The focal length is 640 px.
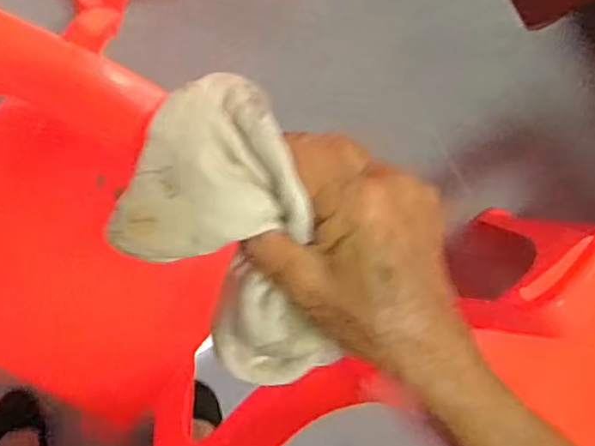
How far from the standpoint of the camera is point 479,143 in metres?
1.346

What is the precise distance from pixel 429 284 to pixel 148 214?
12.4 cm

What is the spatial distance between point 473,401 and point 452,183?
113.2 centimetres

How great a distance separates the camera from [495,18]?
1.308 metres

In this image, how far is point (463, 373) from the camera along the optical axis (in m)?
0.274

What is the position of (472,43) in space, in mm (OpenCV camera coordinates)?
(334, -356, 1339)

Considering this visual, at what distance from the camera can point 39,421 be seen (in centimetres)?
101.8

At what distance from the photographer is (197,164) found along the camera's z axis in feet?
0.903

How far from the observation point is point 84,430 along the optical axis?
925 millimetres

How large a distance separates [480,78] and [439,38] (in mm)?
121

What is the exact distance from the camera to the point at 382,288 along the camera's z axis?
10.39 inches

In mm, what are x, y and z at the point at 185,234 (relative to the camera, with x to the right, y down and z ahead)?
(-52, 5, 284)

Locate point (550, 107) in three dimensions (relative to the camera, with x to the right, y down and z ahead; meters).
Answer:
(0.451, -0.211, 1.261)

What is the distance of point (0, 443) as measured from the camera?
1.004m

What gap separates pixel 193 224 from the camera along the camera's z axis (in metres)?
0.283
